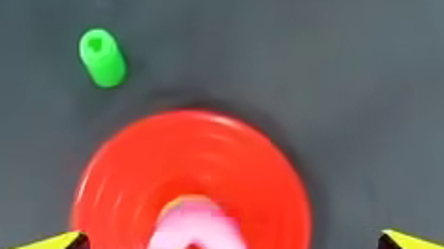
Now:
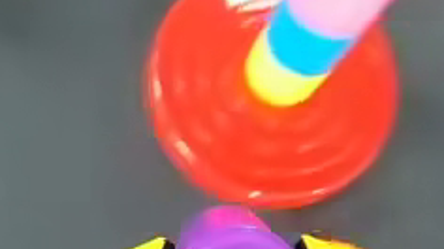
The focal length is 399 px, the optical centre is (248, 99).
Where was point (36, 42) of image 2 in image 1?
out of view
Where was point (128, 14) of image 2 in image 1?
[70, 142]
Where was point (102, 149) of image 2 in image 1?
out of view
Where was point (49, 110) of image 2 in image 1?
[6, 229]
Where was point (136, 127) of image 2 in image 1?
out of view
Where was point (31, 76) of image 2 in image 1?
out of view
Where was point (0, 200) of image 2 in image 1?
out of view
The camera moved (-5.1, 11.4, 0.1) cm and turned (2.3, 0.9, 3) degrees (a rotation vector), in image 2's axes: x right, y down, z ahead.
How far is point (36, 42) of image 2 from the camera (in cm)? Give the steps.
Match in image 1: out of view, so can't triangulate
Estimated depth ≈ 26.0 cm
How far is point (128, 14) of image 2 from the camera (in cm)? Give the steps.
Match in image 1: (70, 142)
Lens distortion: too large to triangulate
Estimated depth ≈ 27.8 cm
